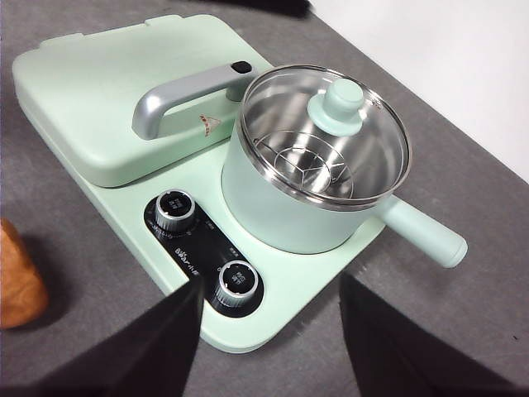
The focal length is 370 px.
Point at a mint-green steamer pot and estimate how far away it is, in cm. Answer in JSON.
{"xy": [318, 159], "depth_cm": 38.2}
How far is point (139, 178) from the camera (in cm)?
34.6
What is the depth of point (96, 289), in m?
0.335
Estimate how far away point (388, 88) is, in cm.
67.1
